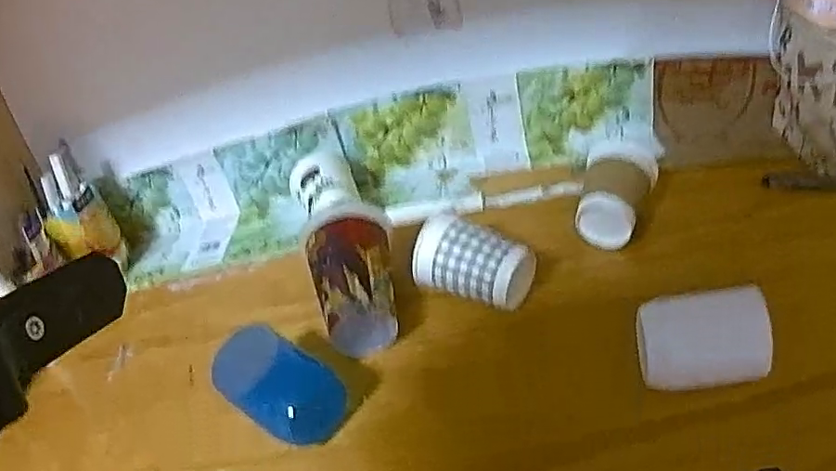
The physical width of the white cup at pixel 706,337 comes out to 3 inches.
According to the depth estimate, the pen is 21 inches from the camera.
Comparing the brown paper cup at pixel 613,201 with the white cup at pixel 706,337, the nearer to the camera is the white cup.
